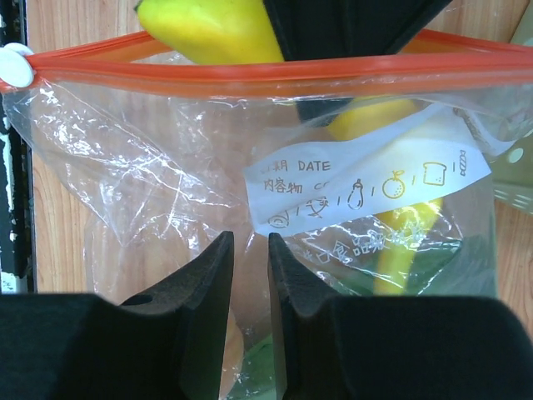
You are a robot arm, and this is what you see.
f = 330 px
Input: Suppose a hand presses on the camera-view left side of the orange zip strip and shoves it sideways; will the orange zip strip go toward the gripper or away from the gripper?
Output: away from the gripper
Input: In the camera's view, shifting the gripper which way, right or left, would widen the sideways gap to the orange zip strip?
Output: left
